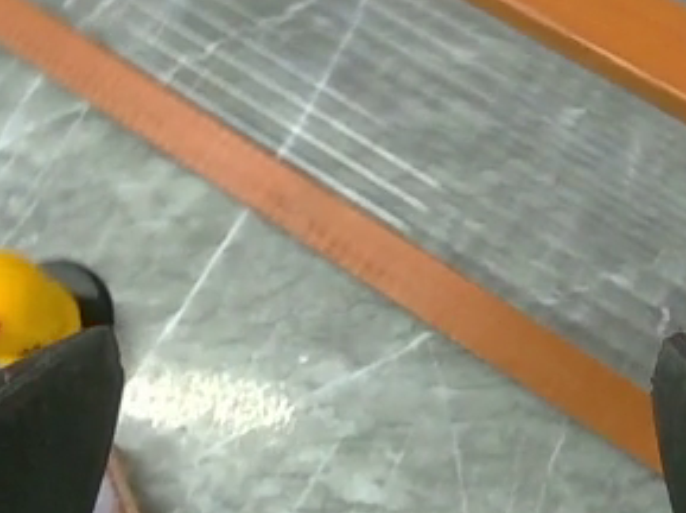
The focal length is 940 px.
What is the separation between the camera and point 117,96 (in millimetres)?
351

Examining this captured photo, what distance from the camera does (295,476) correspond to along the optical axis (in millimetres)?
325

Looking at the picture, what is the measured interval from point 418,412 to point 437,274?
5.0 centimetres

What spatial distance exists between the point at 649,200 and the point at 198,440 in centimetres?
18.4

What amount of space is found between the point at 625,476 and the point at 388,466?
0.081m

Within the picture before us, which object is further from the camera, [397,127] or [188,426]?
[397,127]

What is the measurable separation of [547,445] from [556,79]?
139mm

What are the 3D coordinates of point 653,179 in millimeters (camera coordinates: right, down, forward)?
(116, -29, 339)

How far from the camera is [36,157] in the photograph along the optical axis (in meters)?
0.374

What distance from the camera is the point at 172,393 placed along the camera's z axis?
0.340 metres

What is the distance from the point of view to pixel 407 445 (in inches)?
12.75

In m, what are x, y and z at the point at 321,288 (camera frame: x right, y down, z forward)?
(-0.007, 0.012, 0.344)

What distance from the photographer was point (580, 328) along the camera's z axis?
12.88 inches

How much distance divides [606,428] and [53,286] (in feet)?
0.616

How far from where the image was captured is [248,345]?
34.1 centimetres

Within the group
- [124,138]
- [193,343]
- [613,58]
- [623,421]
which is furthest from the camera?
[124,138]

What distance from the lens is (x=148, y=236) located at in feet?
1.177

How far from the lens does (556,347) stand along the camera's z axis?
0.302 m

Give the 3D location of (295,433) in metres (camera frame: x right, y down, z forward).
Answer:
(-0.016, 0.062, 0.330)

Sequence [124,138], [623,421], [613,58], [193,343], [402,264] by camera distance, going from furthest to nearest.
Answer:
[124,138] > [193,343] > [402,264] > [623,421] > [613,58]

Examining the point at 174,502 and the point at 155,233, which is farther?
the point at 155,233

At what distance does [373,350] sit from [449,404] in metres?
0.033
